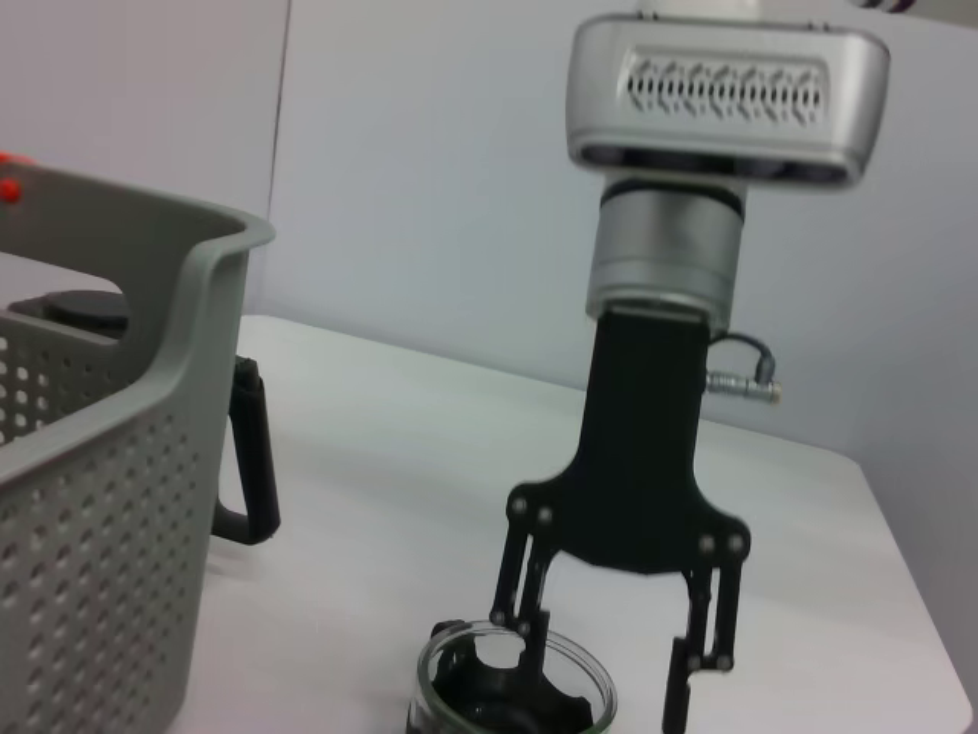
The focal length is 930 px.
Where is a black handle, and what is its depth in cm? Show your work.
Position in the image: (252, 528)
Opposite edges: (243, 544), (264, 398)
Apparent size = √((264 − 243)² + (544 − 398)²) = 148 px
Real size ≈ 7.4 cm
Depth = focal length × real size ÷ apparent size = 930 × 7.4 ÷ 148 = 46.5 cm
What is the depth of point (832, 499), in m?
0.71
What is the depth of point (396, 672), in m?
0.42
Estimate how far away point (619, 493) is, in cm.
31.4
